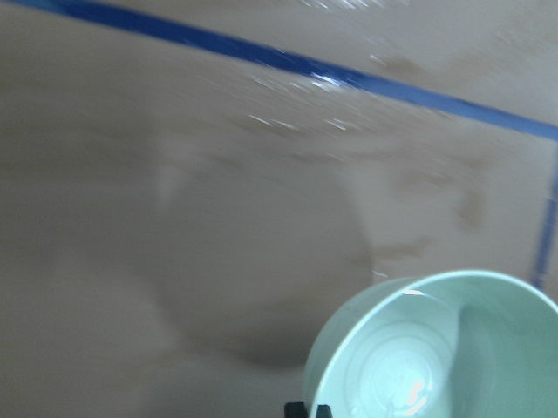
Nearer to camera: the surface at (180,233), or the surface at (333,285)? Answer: the surface at (180,233)
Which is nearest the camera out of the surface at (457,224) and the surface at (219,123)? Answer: the surface at (219,123)
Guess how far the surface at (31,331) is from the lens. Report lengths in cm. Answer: 18 centimetres
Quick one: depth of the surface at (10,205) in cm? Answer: 17 centimetres
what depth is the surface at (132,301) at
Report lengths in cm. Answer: 19 centimetres
